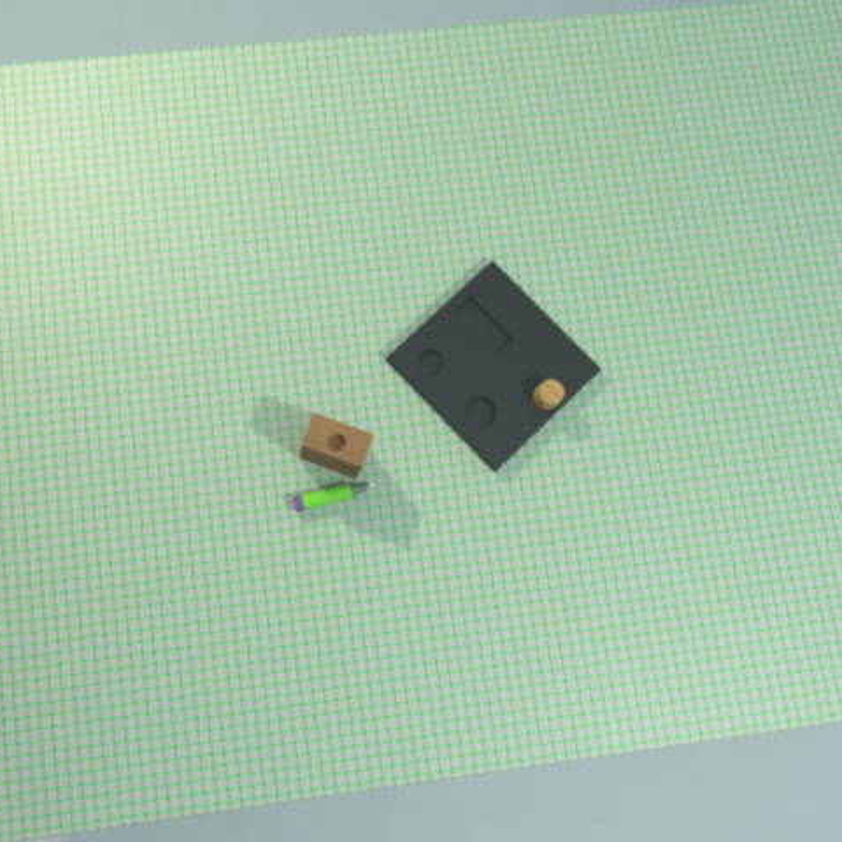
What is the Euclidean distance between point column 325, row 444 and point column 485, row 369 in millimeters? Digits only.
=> 208
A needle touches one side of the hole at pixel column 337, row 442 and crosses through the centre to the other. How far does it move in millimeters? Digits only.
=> 18
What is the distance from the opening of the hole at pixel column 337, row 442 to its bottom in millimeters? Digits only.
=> 9
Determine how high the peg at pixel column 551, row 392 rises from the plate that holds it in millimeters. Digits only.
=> 24
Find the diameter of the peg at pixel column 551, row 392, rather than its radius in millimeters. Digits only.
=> 27
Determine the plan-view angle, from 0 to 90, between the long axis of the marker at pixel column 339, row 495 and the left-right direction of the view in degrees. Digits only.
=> 16
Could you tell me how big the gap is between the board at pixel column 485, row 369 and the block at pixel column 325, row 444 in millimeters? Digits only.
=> 81
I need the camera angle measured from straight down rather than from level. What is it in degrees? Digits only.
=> 14
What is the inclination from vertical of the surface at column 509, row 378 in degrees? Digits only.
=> 90
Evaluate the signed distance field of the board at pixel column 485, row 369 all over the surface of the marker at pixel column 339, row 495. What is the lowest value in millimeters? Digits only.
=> 103
